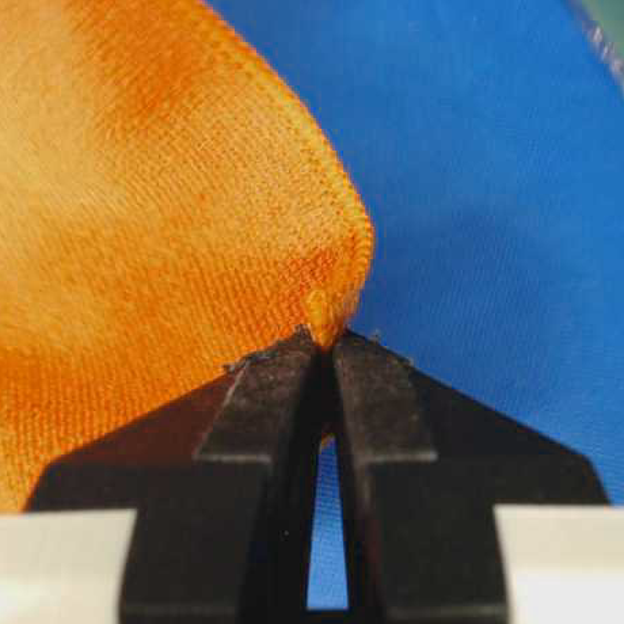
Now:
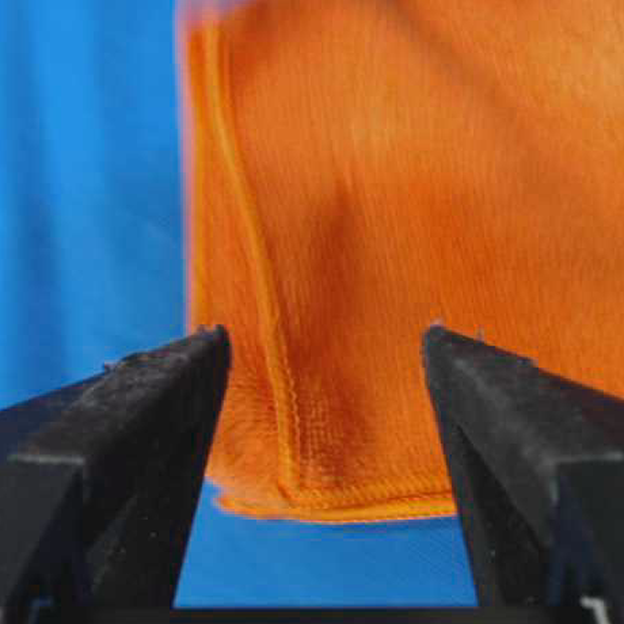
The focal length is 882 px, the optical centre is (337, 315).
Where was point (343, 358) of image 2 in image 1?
out of view
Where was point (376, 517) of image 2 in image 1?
out of view
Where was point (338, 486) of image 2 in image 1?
out of view
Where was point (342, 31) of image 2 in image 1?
out of view
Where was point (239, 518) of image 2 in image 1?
out of view
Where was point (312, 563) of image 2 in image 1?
out of view
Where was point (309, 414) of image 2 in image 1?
out of view
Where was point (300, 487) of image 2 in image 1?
out of view
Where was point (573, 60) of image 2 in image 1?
out of view
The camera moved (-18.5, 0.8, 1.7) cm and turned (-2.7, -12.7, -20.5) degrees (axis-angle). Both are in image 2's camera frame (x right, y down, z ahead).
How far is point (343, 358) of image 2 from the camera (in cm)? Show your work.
In image 1: out of view, so can't triangulate
Estimated depth ≈ 24.1 cm
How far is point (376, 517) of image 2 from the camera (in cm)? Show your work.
In image 1: out of view, so can't triangulate
Estimated depth ≈ 23.0 cm
